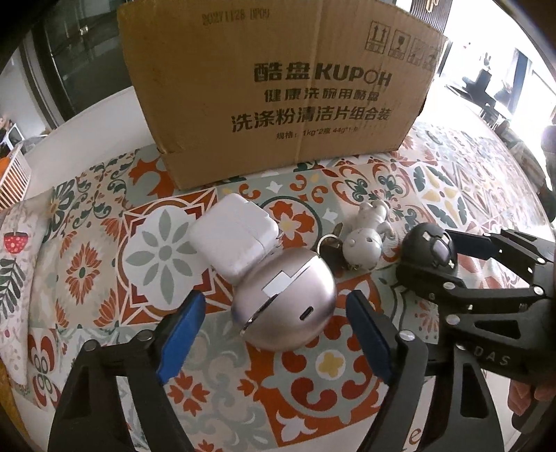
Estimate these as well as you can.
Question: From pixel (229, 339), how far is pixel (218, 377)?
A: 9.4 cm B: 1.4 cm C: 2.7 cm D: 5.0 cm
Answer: C: 2.7 cm

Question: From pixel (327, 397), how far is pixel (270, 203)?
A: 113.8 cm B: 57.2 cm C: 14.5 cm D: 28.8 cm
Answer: C: 14.5 cm

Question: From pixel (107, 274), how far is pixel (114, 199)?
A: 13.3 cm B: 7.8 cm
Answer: B: 7.8 cm

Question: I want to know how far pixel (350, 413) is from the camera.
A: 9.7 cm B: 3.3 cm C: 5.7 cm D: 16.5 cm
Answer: A: 9.7 cm

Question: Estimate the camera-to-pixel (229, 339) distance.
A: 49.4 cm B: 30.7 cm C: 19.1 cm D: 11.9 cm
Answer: D: 11.9 cm

